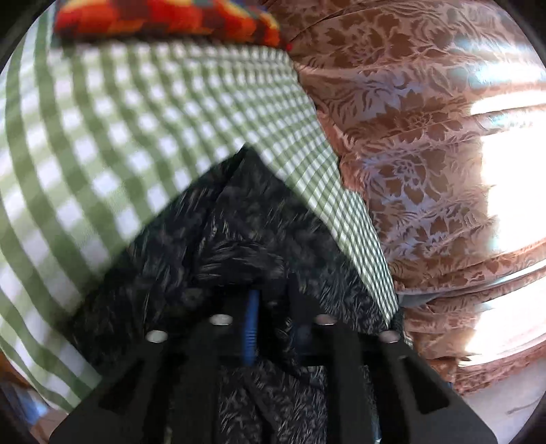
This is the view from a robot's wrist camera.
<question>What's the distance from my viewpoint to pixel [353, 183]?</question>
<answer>Close to 43.7 cm.</answer>
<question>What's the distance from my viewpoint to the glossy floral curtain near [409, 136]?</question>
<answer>Close to 30.4 cm.</answer>
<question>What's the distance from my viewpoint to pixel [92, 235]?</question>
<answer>Close to 8.5 cm.</answer>
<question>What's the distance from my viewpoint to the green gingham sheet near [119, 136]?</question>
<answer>Close to 10.5 cm.</answer>
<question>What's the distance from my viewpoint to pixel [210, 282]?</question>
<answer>Close to 12.2 cm.</answer>
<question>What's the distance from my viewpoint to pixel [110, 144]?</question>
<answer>Close to 9.9 cm.</answer>
